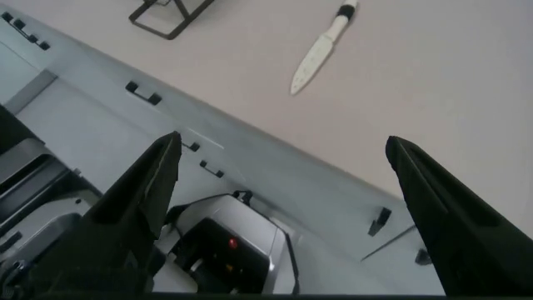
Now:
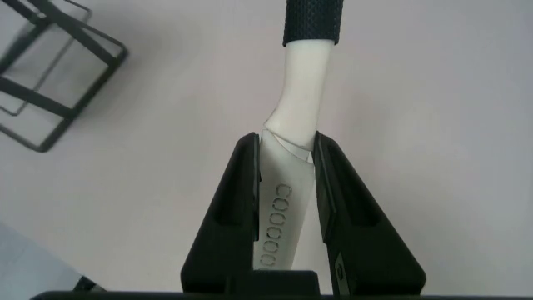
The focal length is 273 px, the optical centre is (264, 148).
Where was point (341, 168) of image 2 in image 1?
on the gripper
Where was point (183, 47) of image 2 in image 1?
out of view
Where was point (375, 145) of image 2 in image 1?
[398, 21]
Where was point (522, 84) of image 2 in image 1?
out of view
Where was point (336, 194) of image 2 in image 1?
on the gripper
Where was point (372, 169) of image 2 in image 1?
[396, 35]
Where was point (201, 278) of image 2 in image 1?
on the gripper
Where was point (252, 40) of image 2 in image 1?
out of view
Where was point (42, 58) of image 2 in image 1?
out of view
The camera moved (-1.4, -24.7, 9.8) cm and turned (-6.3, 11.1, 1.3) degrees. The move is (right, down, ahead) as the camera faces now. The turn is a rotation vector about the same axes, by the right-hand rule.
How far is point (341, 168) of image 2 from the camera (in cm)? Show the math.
In image 1: it moves with the camera, so can't triangulate
Estimated depth ≈ 10.1 cm
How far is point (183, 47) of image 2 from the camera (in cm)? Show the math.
In image 1: out of view, so can't triangulate
Estimated depth ≈ 37.7 cm
